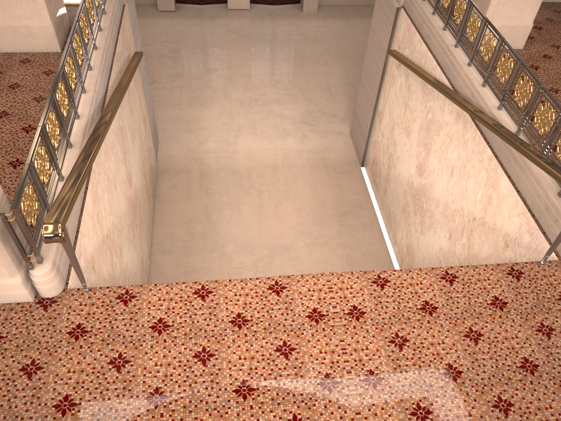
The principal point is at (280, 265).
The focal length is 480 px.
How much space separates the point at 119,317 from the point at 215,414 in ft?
3.39

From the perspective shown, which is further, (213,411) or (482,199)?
(482,199)

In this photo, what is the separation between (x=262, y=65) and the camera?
11.7m

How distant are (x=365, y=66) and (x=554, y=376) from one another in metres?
6.96

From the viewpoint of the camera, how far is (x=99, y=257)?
4.59 m

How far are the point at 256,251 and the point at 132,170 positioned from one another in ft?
7.68

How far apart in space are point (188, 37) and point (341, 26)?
416 cm

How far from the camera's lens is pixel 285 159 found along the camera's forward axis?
945cm

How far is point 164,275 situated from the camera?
24.6 ft

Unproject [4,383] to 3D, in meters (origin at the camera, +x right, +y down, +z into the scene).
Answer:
(-1.79, 0.77, 3.13)

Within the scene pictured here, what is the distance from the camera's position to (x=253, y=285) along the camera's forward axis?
12.3ft

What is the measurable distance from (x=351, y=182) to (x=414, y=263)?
101 inches

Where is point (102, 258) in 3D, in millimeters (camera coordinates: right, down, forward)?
(-1733, -73, 4690)

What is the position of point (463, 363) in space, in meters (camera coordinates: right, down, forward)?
(1.29, 0.68, 3.40)

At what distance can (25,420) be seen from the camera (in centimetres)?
299

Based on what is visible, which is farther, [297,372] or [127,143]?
[127,143]

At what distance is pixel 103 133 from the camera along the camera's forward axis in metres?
4.22

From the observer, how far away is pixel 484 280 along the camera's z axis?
388 centimetres

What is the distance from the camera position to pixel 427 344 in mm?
3480

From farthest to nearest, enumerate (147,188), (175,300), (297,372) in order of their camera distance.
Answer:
1. (147,188)
2. (175,300)
3. (297,372)

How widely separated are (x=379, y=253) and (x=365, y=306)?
4491 mm

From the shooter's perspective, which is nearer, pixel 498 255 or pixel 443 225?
pixel 498 255

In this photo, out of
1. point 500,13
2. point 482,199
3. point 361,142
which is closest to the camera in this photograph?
point 482,199
